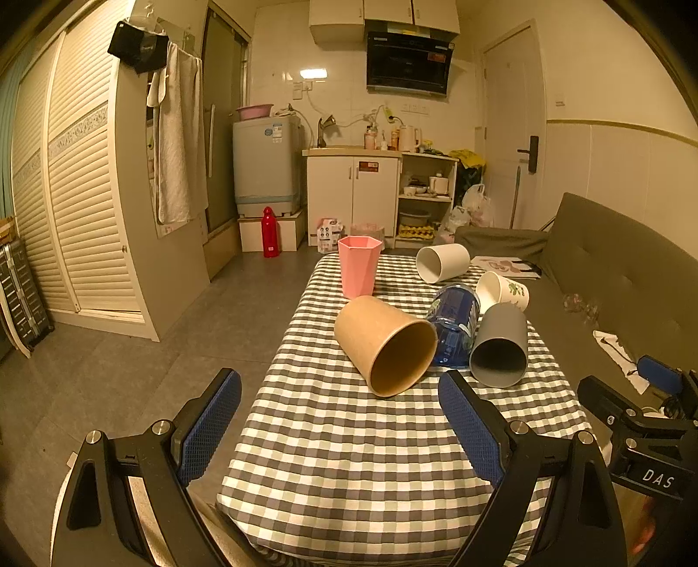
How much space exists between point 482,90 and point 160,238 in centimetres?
275.5

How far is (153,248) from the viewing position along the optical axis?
101.3cm

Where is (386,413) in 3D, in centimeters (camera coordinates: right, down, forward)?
(4.8, 11.4, 24.8)

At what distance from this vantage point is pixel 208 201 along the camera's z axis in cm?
156.1

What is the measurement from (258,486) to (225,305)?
52.52 inches

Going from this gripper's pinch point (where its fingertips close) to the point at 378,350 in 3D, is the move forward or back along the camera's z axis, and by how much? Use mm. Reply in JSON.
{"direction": "forward", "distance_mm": 101}

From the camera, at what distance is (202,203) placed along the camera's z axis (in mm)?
1366

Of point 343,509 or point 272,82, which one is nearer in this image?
point 343,509

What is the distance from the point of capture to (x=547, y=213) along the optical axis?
116.6cm

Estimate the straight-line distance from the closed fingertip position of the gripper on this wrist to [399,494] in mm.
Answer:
137

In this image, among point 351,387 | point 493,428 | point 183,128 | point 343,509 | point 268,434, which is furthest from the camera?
point 183,128

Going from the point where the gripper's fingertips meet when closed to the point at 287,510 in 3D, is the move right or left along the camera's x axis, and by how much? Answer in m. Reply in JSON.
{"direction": "left", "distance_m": 0.039}

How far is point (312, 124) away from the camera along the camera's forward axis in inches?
79.47

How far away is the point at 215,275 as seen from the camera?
1706 millimetres

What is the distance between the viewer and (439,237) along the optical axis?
2.013 metres

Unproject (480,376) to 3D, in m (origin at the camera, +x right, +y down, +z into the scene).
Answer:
(0.170, 0.093, 0.280)

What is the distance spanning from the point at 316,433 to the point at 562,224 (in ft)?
4.594

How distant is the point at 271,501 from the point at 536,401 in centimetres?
29.6

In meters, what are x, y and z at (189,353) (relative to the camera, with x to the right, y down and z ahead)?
(-0.651, 0.242, 1.028)

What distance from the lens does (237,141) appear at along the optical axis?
1.664 meters

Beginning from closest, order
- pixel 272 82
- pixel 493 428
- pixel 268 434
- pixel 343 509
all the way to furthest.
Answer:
pixel 493 428, pixel 343 509, pixel 268 434, pixel 272 82

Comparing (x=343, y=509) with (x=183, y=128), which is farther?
(x=183, y=128)

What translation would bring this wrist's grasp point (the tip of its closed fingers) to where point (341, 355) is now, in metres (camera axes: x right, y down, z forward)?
(0.004, 0.035, 0.194)

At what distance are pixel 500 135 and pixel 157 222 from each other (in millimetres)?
2385

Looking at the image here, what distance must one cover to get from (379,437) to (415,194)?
7.011 feet

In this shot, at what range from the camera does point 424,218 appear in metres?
2.123

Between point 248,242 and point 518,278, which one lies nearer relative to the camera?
point 518,278
